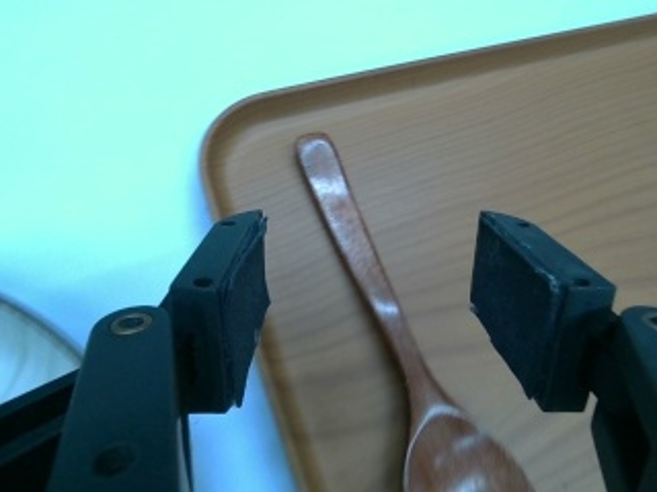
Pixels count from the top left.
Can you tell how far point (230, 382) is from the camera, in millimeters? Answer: 82
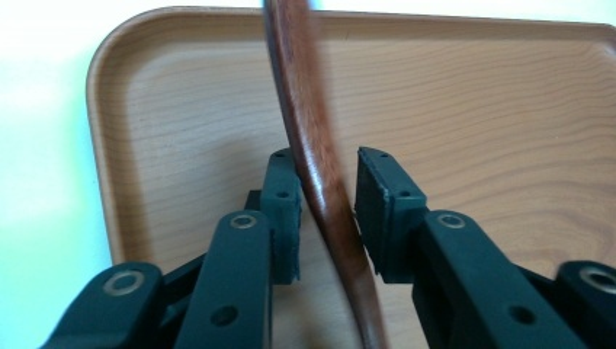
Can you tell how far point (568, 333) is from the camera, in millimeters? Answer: 45
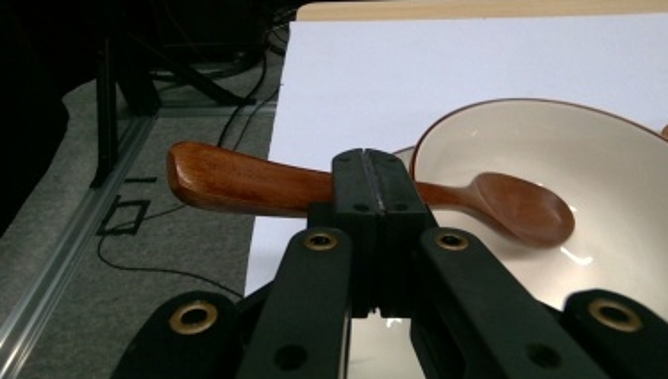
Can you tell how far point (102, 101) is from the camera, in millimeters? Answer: 1173
